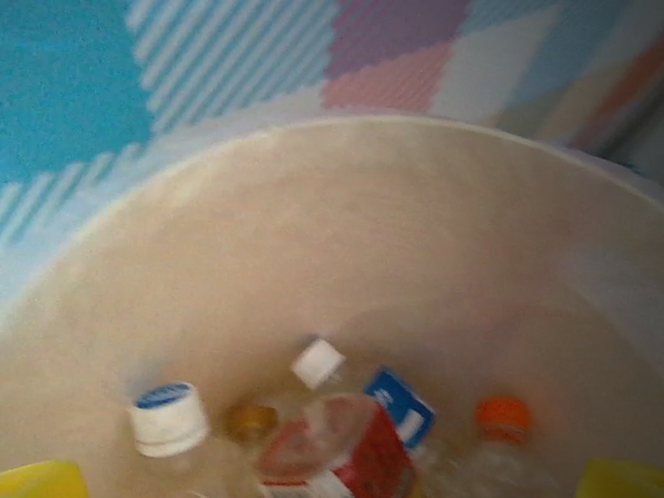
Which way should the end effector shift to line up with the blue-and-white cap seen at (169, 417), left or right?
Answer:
left
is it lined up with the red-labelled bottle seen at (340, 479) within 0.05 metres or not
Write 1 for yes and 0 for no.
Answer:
0
